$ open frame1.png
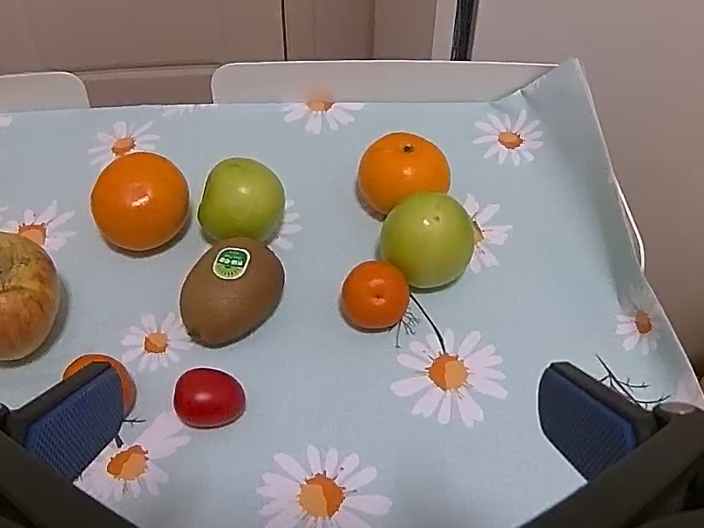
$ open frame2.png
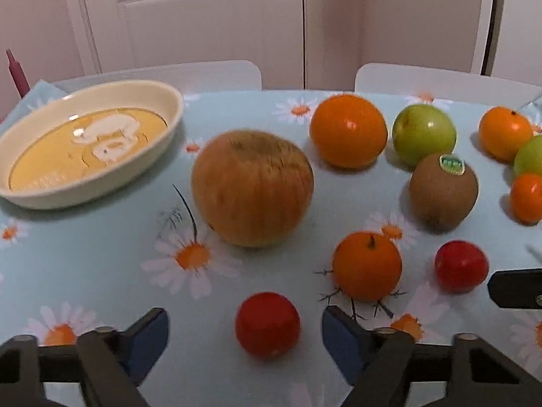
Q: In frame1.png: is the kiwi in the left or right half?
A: left
